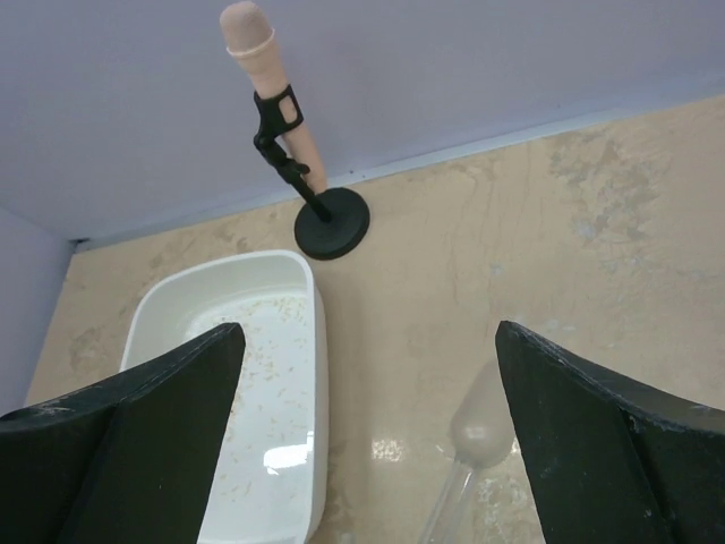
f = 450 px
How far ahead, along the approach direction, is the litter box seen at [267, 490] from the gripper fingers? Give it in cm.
5.8 centimeters.
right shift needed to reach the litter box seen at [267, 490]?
No.
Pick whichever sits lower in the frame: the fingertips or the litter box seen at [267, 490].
The litter box seen at [267, 490].
